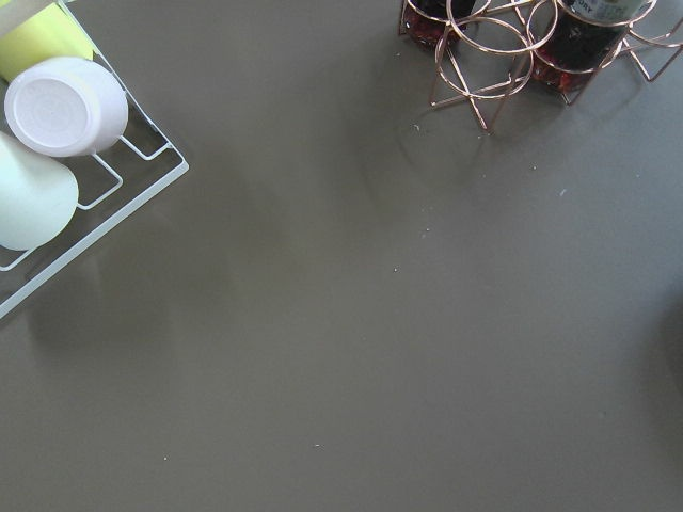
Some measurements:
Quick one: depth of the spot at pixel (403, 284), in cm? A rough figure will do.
45 cm
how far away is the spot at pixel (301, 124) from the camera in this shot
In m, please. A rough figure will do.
0.49 m
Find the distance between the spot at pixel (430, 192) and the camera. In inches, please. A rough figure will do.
19 in
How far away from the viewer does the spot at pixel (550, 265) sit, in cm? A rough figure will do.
45 cm
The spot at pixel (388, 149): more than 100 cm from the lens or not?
No
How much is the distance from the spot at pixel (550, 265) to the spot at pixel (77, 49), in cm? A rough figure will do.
44 cm
